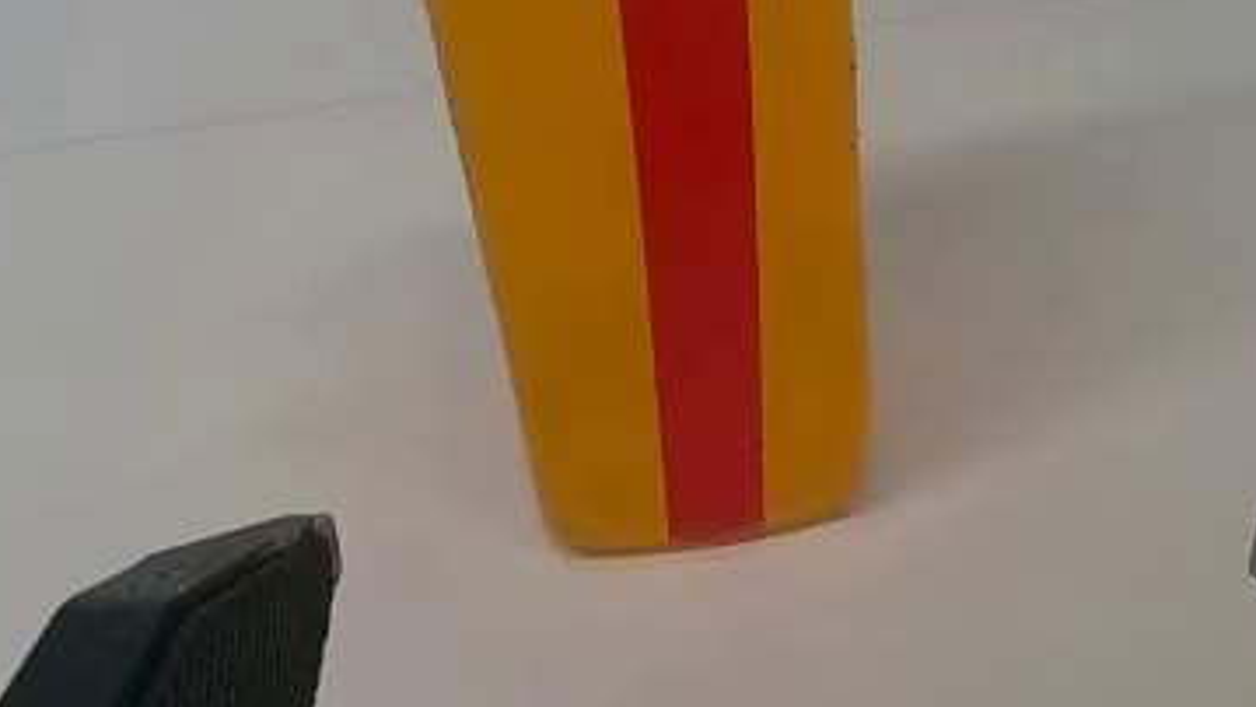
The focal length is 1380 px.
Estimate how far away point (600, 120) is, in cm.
14.0
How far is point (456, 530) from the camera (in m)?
0.165
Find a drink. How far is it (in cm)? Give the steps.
Pixel: (628, 190)
Endpoints: (442, 76), (855, 63)
Size in the image = √((855 - 442)² + (76 - 63)²) = 413 px
True size ≈ 4.2 cm
Depth = focal length · true size / size in the image = 1380 · 4.2 / 413 = 14.0 cm
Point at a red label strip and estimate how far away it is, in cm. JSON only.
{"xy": [687, 85], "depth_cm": 13.9}
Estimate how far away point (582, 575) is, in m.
0.158
